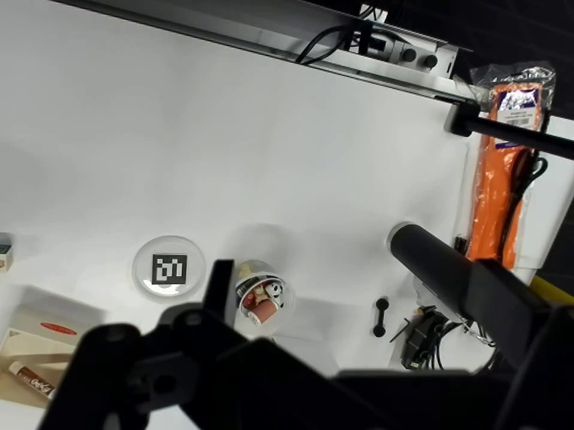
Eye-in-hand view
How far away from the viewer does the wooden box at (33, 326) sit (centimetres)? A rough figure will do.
65
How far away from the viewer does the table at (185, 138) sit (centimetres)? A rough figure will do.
65
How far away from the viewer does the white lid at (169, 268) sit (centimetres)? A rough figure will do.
72
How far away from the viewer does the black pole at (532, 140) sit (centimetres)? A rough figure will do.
62
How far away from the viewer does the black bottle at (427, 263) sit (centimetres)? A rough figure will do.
70
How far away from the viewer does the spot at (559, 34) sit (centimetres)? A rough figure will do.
182
